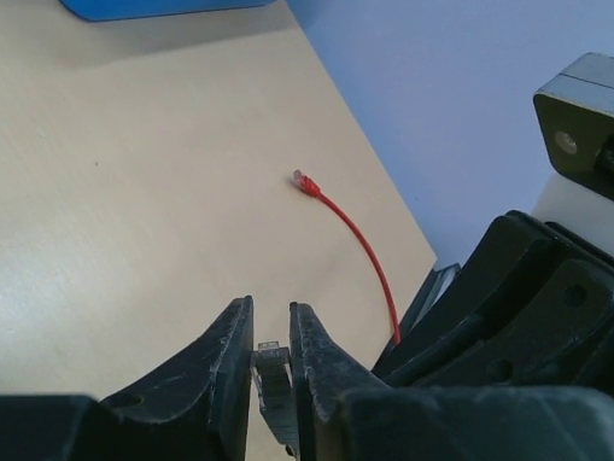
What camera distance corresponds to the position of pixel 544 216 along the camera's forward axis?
18.7 cm

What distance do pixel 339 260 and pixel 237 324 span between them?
1.375 feet

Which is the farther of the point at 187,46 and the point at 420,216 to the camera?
the point at 420,216

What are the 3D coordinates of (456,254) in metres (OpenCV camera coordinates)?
(0.230, 0.037, 0.735)

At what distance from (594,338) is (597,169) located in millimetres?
56

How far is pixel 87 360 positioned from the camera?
0.934 feet

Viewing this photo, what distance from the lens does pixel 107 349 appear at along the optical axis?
0.975 ft

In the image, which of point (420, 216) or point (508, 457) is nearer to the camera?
point (508, 457)

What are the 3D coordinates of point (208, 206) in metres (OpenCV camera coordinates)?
(-0.087, -0.020, 0.415)

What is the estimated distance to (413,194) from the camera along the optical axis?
2.367ft

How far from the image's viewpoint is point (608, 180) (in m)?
0.16

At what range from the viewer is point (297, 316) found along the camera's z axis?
0.12 metres

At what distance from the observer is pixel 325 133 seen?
2.033 feet

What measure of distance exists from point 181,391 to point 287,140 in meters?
0.49

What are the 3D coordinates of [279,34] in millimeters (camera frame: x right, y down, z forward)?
(-37, -257, 632)

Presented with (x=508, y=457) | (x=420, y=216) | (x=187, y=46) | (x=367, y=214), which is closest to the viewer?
(x=508, y=457)

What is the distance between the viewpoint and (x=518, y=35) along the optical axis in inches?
23.47

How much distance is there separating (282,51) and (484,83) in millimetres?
265

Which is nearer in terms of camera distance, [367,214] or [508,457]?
[508,457]

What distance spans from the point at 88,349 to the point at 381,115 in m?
0.54

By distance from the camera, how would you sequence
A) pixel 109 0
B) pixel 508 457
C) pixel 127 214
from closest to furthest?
pixel 508 457 → pixel 127 214 → pixel 109 0

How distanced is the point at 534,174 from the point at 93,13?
556 mm

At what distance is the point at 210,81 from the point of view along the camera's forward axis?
0.48 meters
